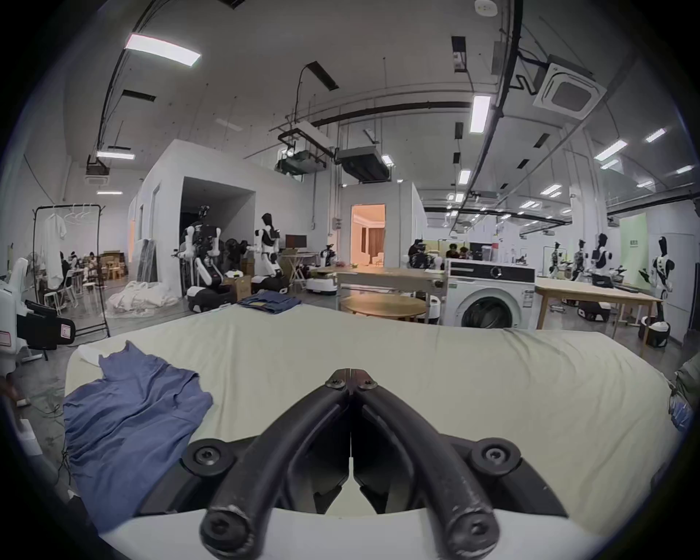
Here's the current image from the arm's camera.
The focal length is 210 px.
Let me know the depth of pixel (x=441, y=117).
4.691 metres.
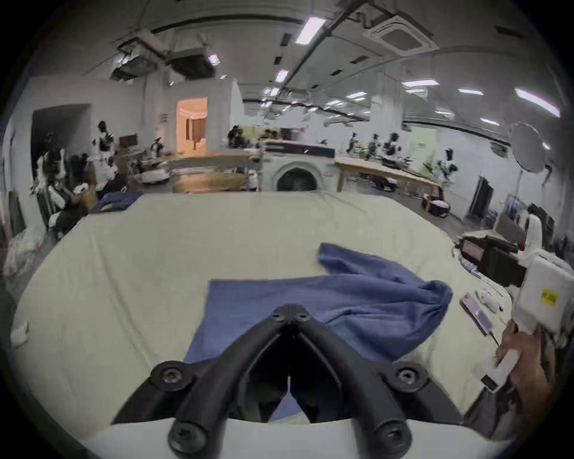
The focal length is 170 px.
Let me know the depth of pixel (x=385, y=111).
4.621 metres.
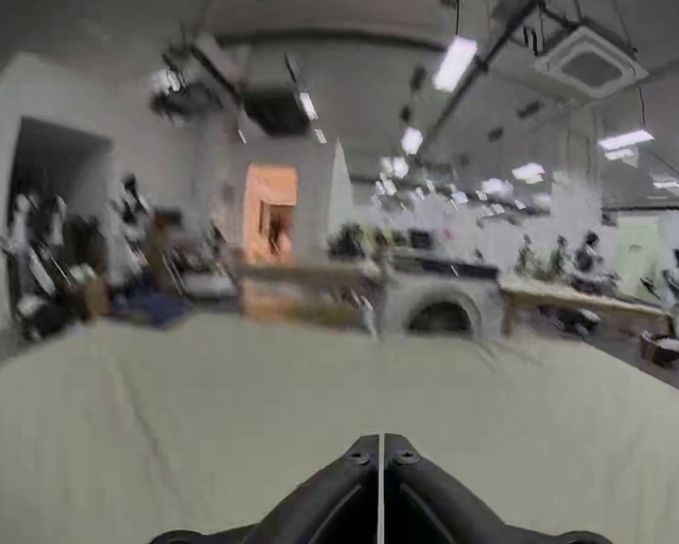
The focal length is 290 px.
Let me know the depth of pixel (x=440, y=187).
8.031 metres.
